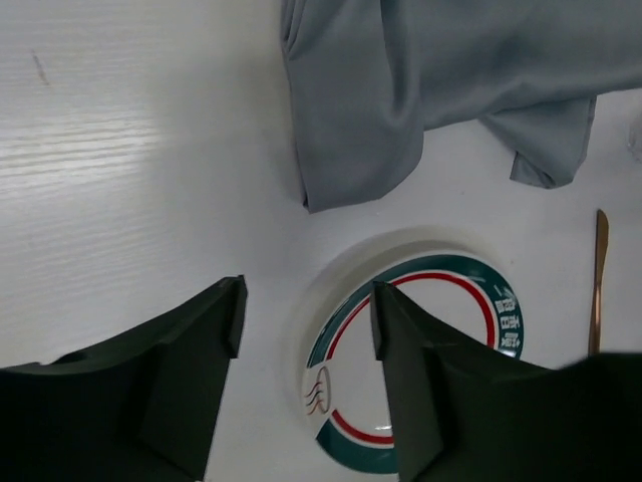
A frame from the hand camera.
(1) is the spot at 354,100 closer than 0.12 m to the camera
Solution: No
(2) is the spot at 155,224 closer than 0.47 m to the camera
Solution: Yes
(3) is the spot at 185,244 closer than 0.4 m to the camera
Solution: Yes
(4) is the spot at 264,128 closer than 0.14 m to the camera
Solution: No
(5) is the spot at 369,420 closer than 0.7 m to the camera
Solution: Yes
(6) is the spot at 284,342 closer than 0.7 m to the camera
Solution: Yes
